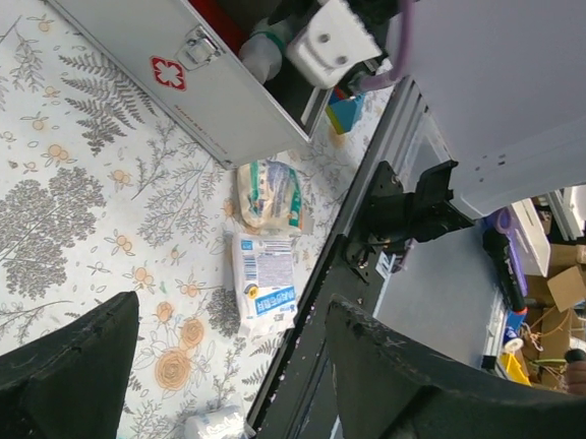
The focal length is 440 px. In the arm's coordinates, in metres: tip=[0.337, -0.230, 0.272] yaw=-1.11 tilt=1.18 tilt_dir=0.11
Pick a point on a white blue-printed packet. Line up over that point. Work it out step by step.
White blue-printed packet: at (260, 253)
Where the gripper would land: (24, 315)
Offset right in the picture ≈ 0.235 m
Offset up in the picture ≈ 0.073 m
Picture right, in the arm's axes = (cos(yaw), sin(yaw)) = (cos(-1.11), sin(-1.11)) = (0.445, -0.896)
Picture up, in the arm's axes = (-sin(yaw), cos(yaw)) = (0.896, 0.445)
Move = offset right × picture right + offset up × picture up = 0.235 × (0.445, -0.896) + 0.073 × (0.896, 0.445) = (0.170, -0.178) m
New position = tip + move = (0.337, -0.230) + (0.170, -0.178) = (0.507, -0.408) m
Distance to move = √(0.170² + (-0.178)²) = 0.246 m
Lined up to begin with (within 0.02 m)? 0.246 ≥ 0.02, so no
